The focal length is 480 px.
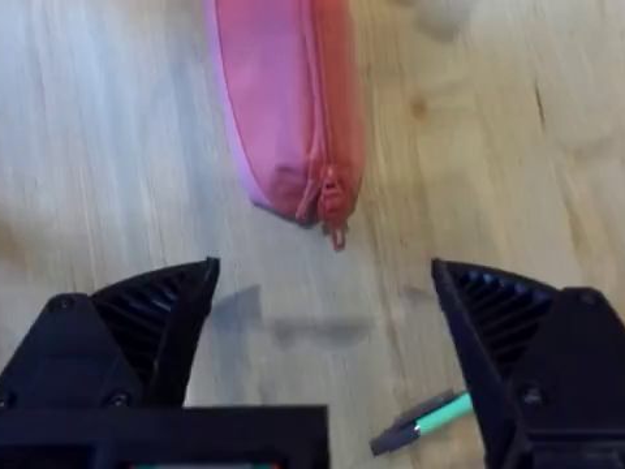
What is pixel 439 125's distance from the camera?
12.95 inches

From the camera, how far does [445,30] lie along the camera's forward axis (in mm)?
334

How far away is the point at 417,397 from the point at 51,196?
28.1cm

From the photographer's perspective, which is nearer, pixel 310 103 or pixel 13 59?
pixel 310 103

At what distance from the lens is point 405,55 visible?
0.333m

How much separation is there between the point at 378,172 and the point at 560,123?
0.438ft

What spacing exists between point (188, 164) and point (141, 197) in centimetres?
3.8

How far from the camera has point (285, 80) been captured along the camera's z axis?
9.86 inches

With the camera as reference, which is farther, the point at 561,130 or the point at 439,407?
the point at 561,130

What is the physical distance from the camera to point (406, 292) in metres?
0.320

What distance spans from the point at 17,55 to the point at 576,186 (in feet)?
1.307

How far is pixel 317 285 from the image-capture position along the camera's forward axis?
1.053 feet

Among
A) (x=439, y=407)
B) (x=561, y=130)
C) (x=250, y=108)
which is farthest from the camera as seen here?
(x=561, y=130)

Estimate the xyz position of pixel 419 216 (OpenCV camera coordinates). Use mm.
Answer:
(73, -12, 324)

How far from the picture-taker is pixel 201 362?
31.8 centimetres

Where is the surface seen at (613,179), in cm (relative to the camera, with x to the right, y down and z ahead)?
(20.9, -3.9, 32.6)

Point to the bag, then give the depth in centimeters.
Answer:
[283, 103], 25.3 centimeters

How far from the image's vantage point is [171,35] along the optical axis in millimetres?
334
